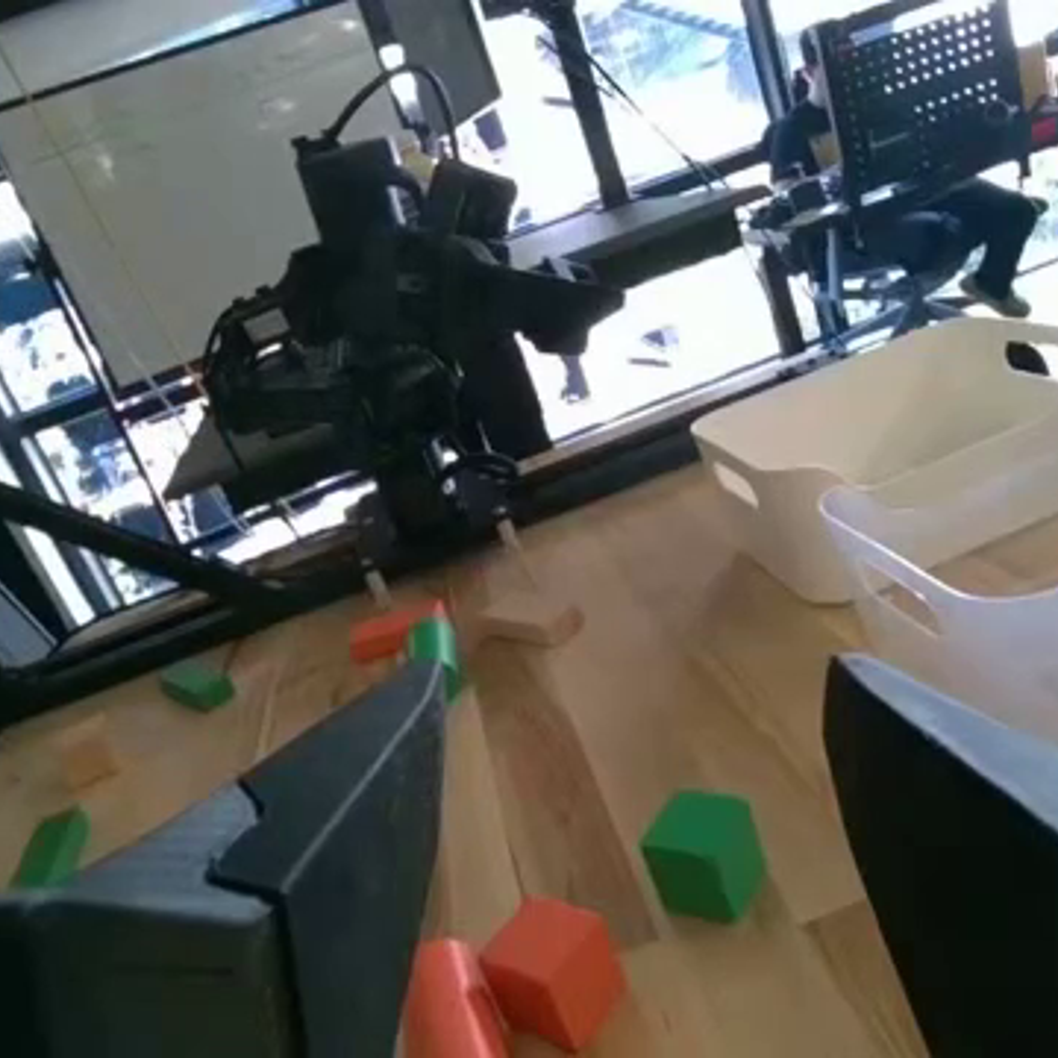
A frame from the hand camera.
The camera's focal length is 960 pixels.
Query: open gripper how much for the green cube at column 706, row 853? (in m)
Result: 0.040 m
Query: Distance of the red cube at column 545, row 962 from the lens? (in m)
Result: 0.295 m
Query: Can you estimate how far the green cube at column 706, row 853 is from the red cube at column 545, row 962? (in m)
Result: 0.063 m
Query: What depth does the camera see the green cube at column 706, row 853 at? (in m)
Result: 0.315 m
